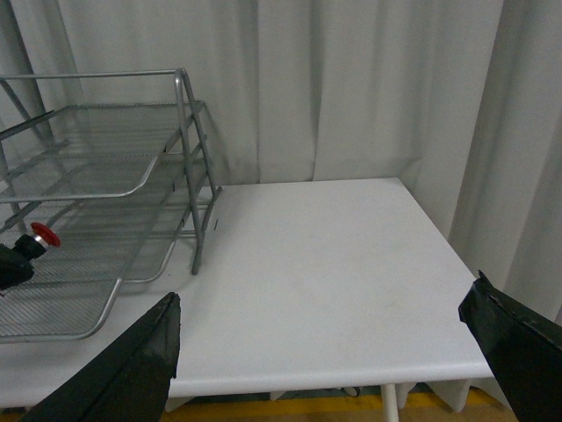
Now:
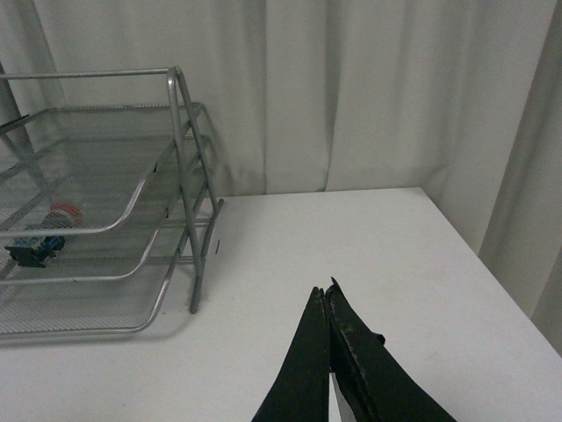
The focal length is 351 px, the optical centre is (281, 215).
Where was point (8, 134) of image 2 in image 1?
[37, 126]
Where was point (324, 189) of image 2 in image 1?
[311, 179]
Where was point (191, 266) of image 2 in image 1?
[193, 240]
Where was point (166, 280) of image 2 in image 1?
[173, 242]
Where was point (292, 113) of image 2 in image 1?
[282, 110]
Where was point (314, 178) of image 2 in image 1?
[302, 169]
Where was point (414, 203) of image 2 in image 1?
[390, 190]
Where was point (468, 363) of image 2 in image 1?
[420, 310]
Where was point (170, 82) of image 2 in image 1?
[177, 81]
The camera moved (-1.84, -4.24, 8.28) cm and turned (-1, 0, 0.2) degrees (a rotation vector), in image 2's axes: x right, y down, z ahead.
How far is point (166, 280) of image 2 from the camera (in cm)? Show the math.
Match in image 1: (173, 242)
Lens distortion: small
With the camera's turn undone = (173, 242) rotated by (1, 0, -0.2) degrees = (173, 236)
Shift in y = 236 - 280 = -44 px
Pixels from centre = 236 - 215 = 21 px
Depth = (focal length × move down - pixels from centre × move ahead) / shift = (351 × (-4.24) - 21 × 8.28) / (-44) = (-1488.24 - 173.88) / (-44) = -1662.12 / (-44) = 37.8 cm
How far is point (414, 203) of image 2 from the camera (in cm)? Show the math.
Match in image 1: (390, 190)
Lens distortion: small
With the camera's turn undone = (390, 190) rotated by (1, 0, -0.2) degrees = (390, 183)
Shift in x = 390 - 414 = -24 px
Pixels from centre = 390 - 281 = 109 px
Depth = (focal length × move right - pixels from centre × move ahead) / shift = (351 × (-1.84) - 109 × 8.28) / (-24) = (-645.84 - 902.52) / (-24) = -1548.36 / (-24) = 64.5 cm
